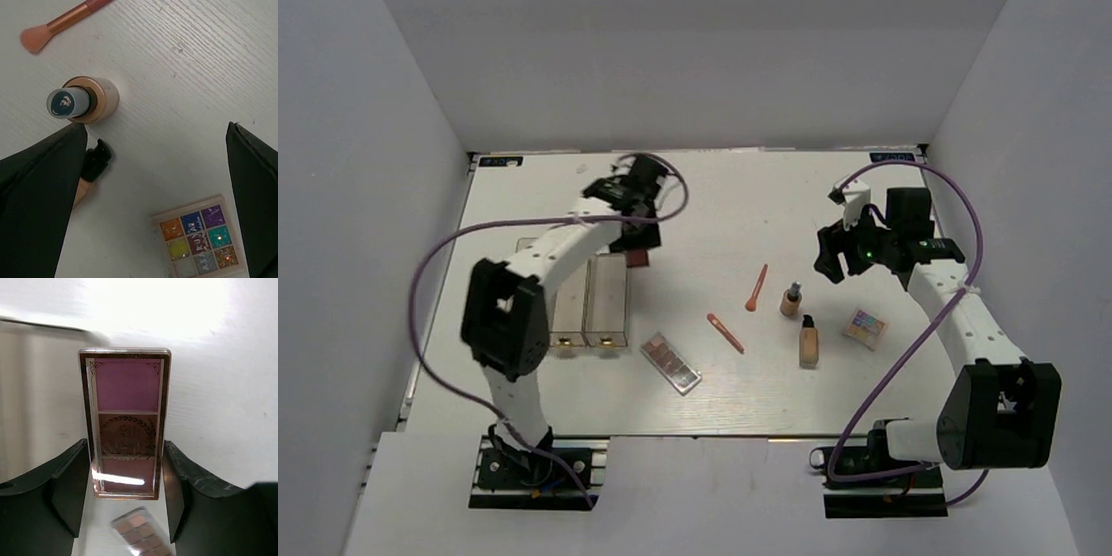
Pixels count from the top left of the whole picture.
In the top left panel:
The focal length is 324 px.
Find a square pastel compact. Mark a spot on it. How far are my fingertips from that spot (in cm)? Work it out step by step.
Where the fingertips would meet: at (155, 131), depth ≈ 14.9 cm
Square pastel compact: at (198, 240), depth ≈ 28.7 cm
Forward = object depth - fingertip depth = 28.7 - 14.9 = 13.8 cm
Right of the fingertips ≈ 3.2 cm
Down from the fingertips ≈ 11.4 cm
Distance = √(forward² + right² + down²) = √(13.8² + 3.2² + 11.4²) = 18.2 cm
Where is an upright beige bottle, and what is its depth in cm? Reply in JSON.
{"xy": [82, 100], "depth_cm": 20.9}
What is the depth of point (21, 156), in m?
0.101
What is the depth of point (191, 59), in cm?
28.9
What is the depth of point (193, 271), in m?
0.289
